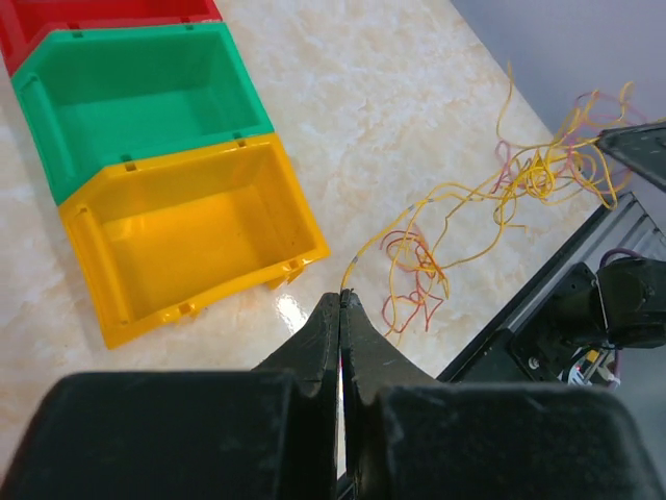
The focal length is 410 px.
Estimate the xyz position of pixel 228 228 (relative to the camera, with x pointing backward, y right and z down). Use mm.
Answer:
(-392, -106, -21)

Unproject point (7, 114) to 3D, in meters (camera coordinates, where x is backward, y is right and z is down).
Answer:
(-0.354, -0.291, -0.120)

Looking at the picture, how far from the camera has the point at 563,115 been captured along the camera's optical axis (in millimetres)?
675

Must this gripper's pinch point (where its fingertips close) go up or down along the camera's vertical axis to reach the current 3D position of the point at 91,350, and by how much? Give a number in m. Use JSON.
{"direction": "down", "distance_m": 0.060}

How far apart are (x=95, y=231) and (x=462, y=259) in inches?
15.21

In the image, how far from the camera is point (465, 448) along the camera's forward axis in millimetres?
30

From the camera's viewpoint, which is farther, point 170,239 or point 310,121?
point 310,121

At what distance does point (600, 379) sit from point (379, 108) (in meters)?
0.447

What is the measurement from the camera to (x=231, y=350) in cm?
36.1

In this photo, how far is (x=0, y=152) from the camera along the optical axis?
34.2 centimetres

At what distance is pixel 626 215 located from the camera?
2.140 ft

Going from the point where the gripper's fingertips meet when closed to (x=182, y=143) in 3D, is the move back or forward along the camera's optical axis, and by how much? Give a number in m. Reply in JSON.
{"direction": "forward", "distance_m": 0.173}

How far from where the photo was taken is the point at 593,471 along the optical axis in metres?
0.029

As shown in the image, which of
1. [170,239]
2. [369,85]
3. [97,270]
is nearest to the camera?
[97,270]

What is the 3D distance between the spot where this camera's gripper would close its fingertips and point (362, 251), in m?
0.298

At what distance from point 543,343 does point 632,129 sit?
279 millimetres

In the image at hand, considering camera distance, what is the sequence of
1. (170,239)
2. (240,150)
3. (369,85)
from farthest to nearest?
1. (369,85)
2. (170,239)
3. (240,150)

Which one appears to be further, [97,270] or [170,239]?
[170,239]

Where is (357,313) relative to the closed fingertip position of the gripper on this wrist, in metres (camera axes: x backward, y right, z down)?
(0.028, 0.005, -0.001)

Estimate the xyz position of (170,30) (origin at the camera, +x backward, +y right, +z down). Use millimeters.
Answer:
(-348, -146, -190)

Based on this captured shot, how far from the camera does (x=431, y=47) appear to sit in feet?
1.988

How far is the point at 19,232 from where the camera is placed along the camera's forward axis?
32.8cm

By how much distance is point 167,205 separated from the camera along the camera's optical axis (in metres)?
0.373

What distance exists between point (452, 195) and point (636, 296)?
227mm

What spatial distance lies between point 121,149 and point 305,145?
0.616ft

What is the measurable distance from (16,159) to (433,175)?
43.6cm

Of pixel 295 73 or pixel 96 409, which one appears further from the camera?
pixel 295 73
